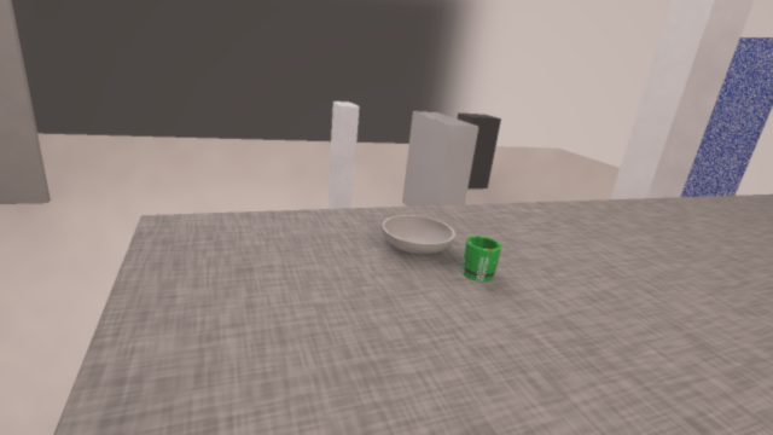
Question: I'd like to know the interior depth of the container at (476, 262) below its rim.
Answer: About 39 mm

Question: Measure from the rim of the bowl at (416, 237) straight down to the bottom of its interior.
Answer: About 25 mm

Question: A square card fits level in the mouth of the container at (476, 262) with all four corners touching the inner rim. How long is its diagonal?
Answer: About 36 mm

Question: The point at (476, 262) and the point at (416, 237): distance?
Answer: About 131 mm

